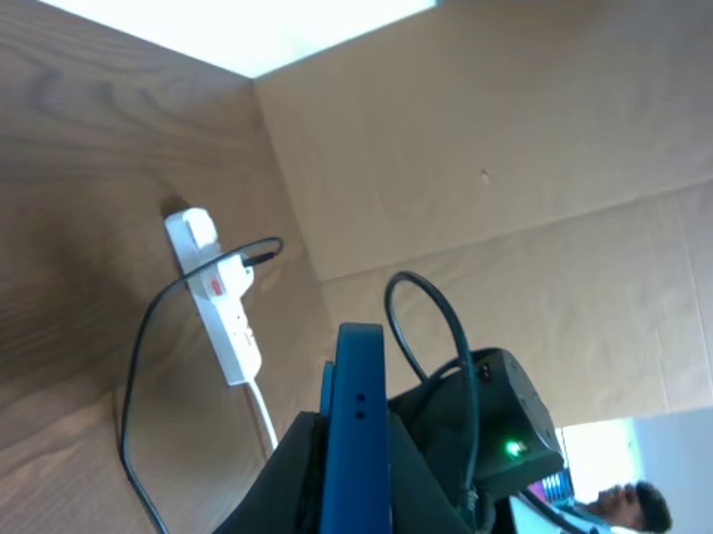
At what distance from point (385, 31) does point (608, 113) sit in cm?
39.0

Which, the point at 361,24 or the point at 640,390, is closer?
the point at 361,24

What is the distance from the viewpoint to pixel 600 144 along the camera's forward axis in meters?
0.789

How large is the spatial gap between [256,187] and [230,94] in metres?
0.163

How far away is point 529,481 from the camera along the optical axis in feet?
0.801

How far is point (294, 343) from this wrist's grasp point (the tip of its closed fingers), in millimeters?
700

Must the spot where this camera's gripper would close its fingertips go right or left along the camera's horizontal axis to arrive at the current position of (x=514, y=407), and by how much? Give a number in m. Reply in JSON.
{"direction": "right", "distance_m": 0.077}

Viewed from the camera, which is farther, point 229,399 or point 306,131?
point 306,131

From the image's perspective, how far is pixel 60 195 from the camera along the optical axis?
1.284 feet

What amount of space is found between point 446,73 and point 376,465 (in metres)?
0.837

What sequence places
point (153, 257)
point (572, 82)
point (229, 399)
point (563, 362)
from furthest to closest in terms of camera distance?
point (563, 362) > point (572, 82) > point (229, 399) > point (153, 257)

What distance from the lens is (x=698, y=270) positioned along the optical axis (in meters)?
0.805

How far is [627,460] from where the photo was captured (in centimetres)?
335.8

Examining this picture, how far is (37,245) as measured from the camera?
35.8cm

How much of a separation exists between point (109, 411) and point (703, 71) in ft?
2.960

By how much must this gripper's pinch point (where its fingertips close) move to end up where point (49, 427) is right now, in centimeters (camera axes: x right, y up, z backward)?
(-21.0, -7.7, -23.3)

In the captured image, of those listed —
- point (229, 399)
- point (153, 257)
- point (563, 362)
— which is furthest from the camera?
point (563, 362)

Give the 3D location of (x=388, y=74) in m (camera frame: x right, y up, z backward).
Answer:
(0.055, 0.335, -0.839)

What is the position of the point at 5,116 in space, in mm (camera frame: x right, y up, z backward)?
(-266, 114, -359)

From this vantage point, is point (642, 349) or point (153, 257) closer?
point (153, 257)

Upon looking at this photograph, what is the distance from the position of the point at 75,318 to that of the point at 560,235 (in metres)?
0.747

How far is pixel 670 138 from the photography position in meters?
0.762

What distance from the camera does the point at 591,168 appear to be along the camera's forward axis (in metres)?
0.801

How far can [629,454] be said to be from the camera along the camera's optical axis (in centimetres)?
334.5

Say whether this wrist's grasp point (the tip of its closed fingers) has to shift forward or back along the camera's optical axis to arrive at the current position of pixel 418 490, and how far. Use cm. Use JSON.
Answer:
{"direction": "back", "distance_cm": 3.2}

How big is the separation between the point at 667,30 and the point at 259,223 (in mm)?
691

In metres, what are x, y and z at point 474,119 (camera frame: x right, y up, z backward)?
(0.201, 0.252, -0.824)
